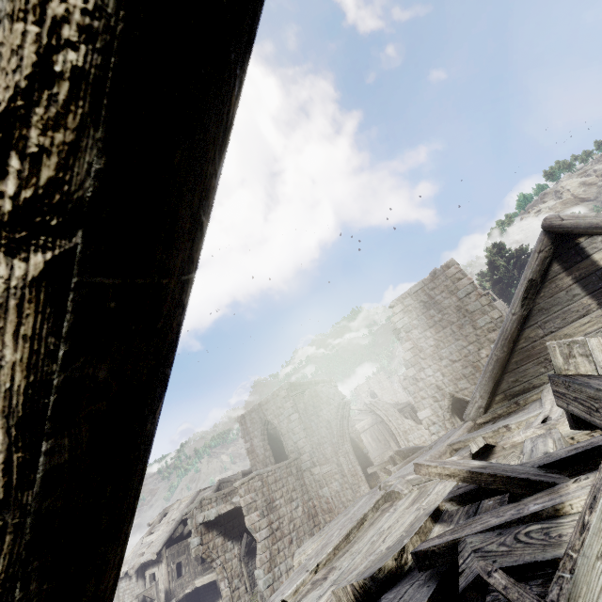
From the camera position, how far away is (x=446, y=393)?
15.0m

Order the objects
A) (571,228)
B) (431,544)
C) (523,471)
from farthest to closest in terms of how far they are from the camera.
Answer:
1. (571,228)
2. (523,471)
3. (431,544)

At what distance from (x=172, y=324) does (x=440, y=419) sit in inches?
674

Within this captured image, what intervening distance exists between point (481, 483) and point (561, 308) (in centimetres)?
710

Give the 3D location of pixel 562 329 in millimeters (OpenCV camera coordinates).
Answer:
(6187, 678, 7109)

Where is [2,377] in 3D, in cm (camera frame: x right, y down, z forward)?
(-51, 13, 51)

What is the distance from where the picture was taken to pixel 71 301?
51 centimetres

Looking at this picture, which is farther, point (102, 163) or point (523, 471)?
point (523, 471)

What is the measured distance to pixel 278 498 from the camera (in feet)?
55.2

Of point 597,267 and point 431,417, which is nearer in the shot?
point 597,267

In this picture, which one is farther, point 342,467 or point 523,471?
point 342,467

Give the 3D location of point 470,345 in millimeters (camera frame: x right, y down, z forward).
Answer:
(8298, 2184, 14711)

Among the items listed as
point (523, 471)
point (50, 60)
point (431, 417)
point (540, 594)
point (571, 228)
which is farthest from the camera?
point (431, 417)

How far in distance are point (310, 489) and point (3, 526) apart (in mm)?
21204

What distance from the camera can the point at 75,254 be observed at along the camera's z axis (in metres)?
0.49

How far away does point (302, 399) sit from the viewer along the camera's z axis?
2047 cm

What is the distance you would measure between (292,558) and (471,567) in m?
18.2

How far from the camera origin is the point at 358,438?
75.2ft

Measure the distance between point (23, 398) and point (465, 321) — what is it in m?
16.9

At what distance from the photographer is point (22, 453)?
1.80ft

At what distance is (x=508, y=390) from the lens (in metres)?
7.69

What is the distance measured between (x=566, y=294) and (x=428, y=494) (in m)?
6.28

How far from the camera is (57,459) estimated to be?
0.59m
